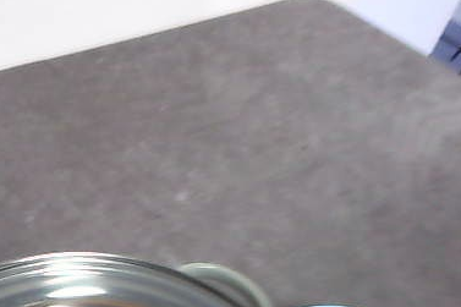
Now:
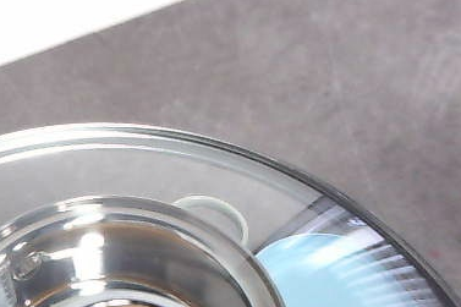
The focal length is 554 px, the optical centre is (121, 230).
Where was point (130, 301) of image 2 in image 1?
moved
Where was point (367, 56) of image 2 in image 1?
[341, 111]
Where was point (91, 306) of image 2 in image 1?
moved
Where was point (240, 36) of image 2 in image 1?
[207, 78]
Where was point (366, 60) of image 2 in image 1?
[340, 115]
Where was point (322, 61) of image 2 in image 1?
[296, 112]
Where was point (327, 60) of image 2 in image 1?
[300, 112]
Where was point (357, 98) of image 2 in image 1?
[337, 154]
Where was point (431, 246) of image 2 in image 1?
out of view
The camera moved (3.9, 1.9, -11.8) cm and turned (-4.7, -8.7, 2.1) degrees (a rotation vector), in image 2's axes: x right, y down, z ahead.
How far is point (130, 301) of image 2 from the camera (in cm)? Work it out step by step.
Same point in image 1: it moved, so can't triangulate
Depth by eye ~ 10.9 cm
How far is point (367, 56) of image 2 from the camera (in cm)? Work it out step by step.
Same point in image 1: (341, 111)
Lens distortion: small
With the camera's turn undone = (341, 111) rotated by (4.7, 8.7, -2.1) degrees = (446, 41)
Parallax in x = 446 - 367 = 79 px
Pixels from centre = 446 - 121 = 325 px
Depth = (focal length * move right - pixels from centre * move ahead) / parallax = (554 * 3.9 - 325 * (-11.8)) / 79 = (2160.6 - (-3835)) / 79 = 5995.6 / 79 = 75.9 cm
